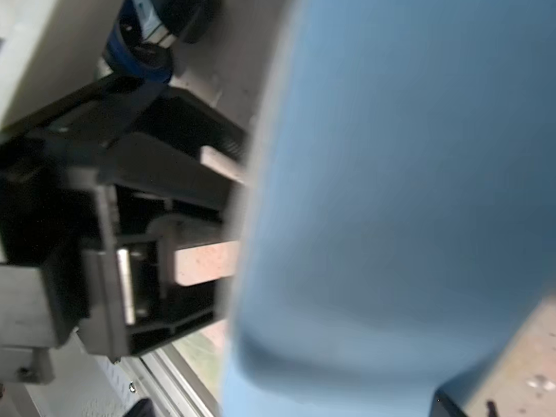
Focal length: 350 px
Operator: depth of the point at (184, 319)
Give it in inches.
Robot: 4.5 in.
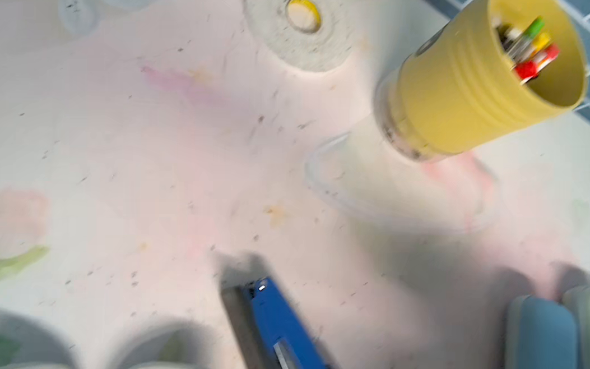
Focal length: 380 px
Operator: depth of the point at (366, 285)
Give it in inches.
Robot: 14.3 in.
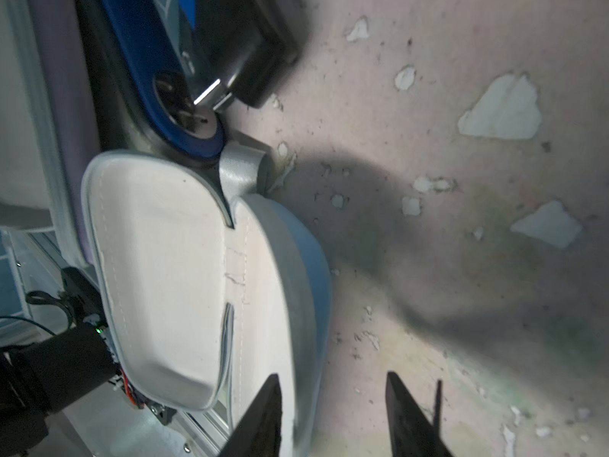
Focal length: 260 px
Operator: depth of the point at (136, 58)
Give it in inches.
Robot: 4.1 in.
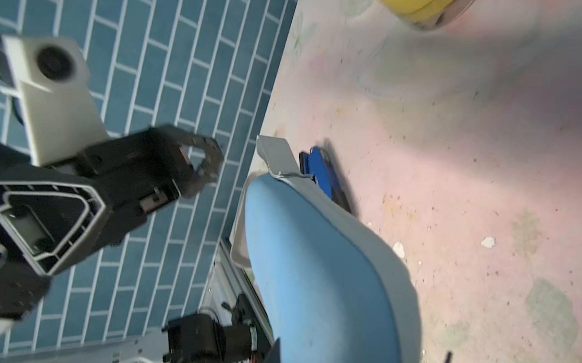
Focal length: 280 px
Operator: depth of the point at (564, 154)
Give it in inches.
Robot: 7.5 in.
